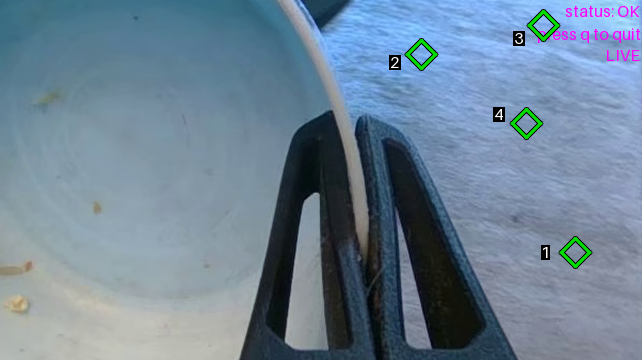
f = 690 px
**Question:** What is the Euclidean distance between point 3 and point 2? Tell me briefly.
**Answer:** Measured point to point, point 3 and point 2 are 24.8 centimeters apart.

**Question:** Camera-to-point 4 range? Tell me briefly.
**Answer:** The camera sees point 4 at a depth of 112.8 centimeters.

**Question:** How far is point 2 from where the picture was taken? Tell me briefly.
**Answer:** Along the camera's viewing axis, point 2 is 124.2 centimeters out.

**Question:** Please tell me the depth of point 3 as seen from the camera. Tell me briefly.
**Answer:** The distance from the camera to point 3 is 129.2 centimeters.

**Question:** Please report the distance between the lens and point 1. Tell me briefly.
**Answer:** From where the picture was taken, point 1 is about 96.7 centimeters away.

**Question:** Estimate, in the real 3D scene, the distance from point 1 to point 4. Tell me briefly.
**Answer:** Straight-line distance, point 1 to point 4: 25.3 centimeters.

